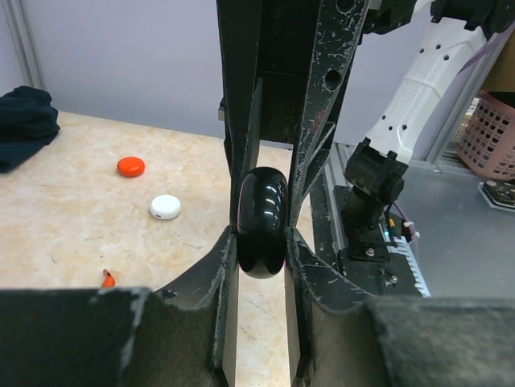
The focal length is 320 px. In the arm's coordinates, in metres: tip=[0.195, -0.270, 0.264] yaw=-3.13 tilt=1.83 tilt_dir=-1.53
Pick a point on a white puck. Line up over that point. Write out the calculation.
White puck: at (165, 207)
Spot straight below the gripper: (263, 234)
Gap right in the picture: about -0.137 m
Gap up in the picture: about 0.287 m
Picture right, in the arm's axes = (cos(yaw), sin(yaw)) = (cos(-3.13), sin(-3.13)) = (-1.000, -0.012)
Picture up, in the arm's axes = (-sin(yaw), cos(yaw)) = (0.012, -1.000)
Move = gap right * picture right + gap up * picture up = -0.137 * (-1.000, -0.012) + 0.287 * (0.012, -1.000) = (0.140, -0.285) m
Goal = tip + move = (0.195, -0.270) + (0.140, -0.285) = (0.335, -0.555) m
Length of the move = sqrt(0.140^2 + (-0.285)^2) = 0.318 m
Lined up already (within 0.02 m)? 0.318 >= 0.02, so no
